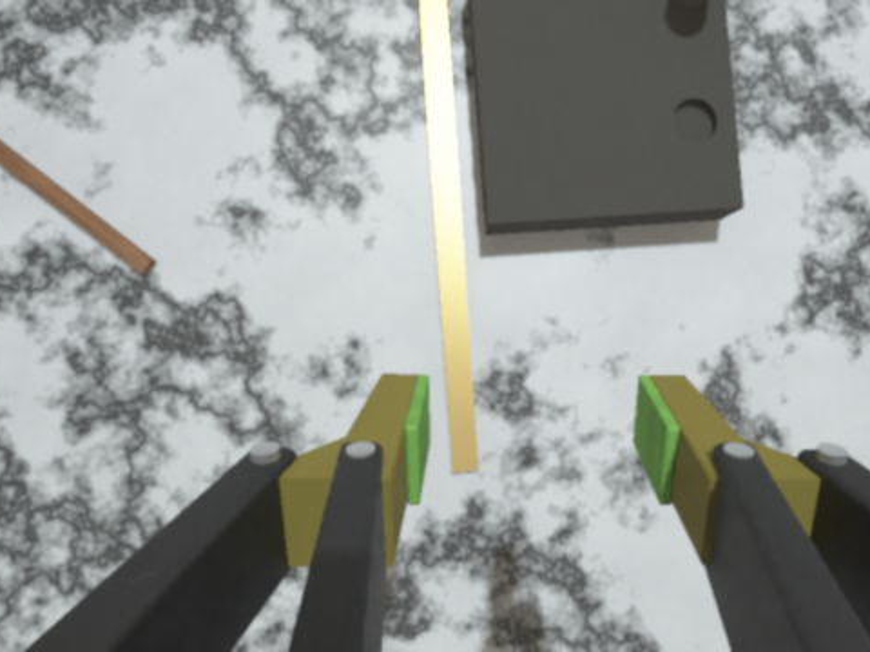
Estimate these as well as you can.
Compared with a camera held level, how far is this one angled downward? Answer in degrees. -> About 87 degrees.
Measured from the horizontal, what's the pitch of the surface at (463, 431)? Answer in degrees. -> About 0 degrees.
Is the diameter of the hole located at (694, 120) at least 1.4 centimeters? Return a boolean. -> True
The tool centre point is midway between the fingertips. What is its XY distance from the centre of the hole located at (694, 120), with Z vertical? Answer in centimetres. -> About 15.7 centimeters.
